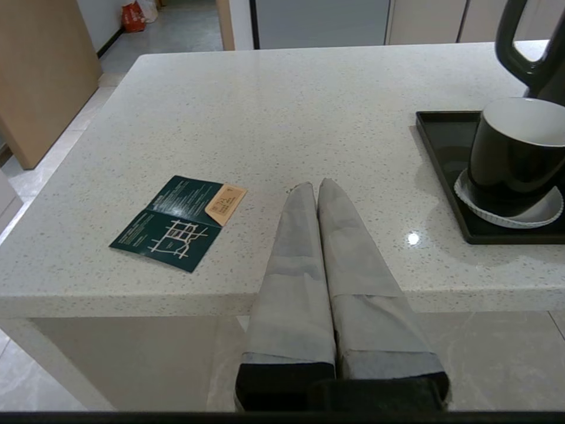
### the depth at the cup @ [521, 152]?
Depth: 33.3 centimeters.

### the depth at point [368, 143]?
Depth: 51.9 centimeters.

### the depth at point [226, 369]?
Depth: 111.9 centimeters.

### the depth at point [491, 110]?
Depth: 37.5 centimeters.

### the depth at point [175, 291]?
Depth: 34.9 centimeters.

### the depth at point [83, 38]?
Depth: 249.4 centimeters.

